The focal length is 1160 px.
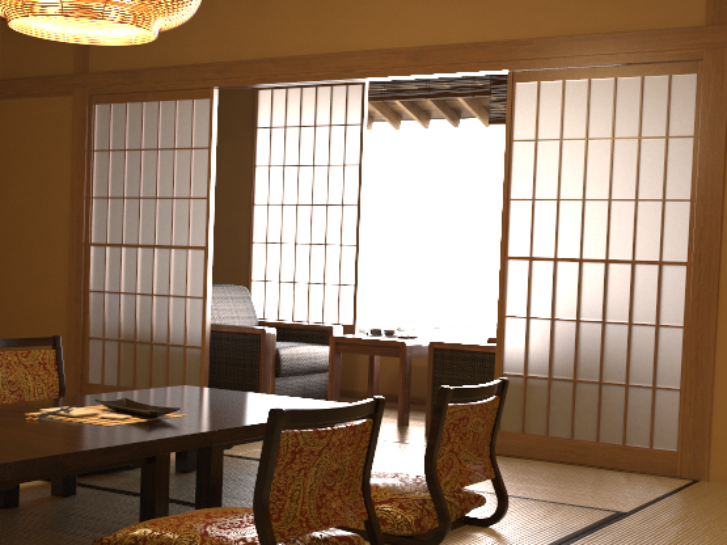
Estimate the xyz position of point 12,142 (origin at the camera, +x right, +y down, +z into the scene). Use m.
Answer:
(-2.31, -0.85, 7.76)

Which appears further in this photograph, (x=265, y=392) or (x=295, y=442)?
(x=265, y=392)

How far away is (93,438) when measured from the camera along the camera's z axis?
3.61 m

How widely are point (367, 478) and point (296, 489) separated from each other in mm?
330

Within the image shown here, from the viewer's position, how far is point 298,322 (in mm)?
7918

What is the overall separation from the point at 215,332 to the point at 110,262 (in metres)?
4.11

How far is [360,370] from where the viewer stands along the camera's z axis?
8276 mm

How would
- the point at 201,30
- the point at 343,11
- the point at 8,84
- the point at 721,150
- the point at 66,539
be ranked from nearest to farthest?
the point at 66,539 < the point at 721,150 < the point at 343,11 < the point at 201,30 < the point at 8,84

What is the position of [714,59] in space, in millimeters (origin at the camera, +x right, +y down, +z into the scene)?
(1602, -969, 5309)

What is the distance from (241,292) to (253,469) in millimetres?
2930

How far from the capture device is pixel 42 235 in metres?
7.60

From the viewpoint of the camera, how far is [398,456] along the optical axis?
567cm

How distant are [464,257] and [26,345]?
385 inches

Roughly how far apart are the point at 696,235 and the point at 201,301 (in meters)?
5.35

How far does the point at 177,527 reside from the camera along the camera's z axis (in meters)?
3.29

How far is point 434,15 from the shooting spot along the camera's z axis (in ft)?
20.0

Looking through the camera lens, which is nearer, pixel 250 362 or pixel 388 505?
pixel 388 505

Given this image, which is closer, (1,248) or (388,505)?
(388,505)

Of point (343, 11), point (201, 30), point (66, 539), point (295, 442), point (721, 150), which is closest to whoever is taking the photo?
point (295, 442)

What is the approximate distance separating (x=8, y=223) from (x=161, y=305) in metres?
2.46

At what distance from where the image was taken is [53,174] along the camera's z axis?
297 inches

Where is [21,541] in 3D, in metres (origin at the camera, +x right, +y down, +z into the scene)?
(-1.09, 0.86, 3.71)

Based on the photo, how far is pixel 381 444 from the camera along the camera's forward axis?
6.03m
